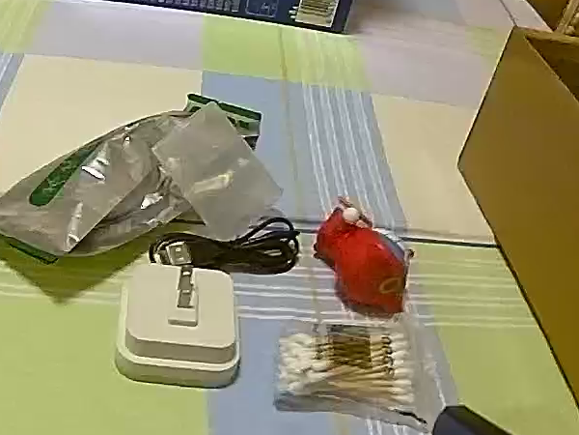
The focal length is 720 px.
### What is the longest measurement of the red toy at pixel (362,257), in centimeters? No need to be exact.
7 centimeters

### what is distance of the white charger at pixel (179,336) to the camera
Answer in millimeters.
357 millimeters

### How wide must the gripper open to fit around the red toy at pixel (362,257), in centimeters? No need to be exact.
5 centimeters

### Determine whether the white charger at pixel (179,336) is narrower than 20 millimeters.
No

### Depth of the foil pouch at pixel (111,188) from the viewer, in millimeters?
415 millimeters

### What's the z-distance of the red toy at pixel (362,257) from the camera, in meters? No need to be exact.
0.41 meters

